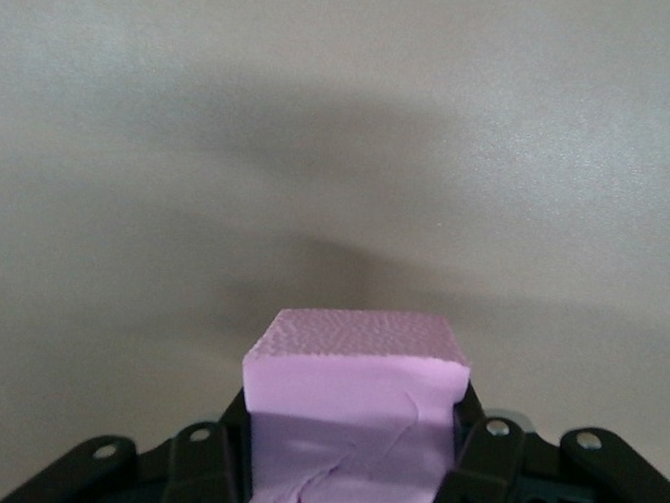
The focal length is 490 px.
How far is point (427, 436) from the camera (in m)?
0.126
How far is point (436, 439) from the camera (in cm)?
12.6
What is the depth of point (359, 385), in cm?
12.5
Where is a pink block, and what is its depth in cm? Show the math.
Pixel: (353, 392)
Edges: (247, 406), (451, 406)
Size in the image = 451 - 247 = 204 px
Real size ≈ 5.2 cm
Distance = focal length * real size / size in the image = 490 * 5.2 / 204 = 12.5 cm
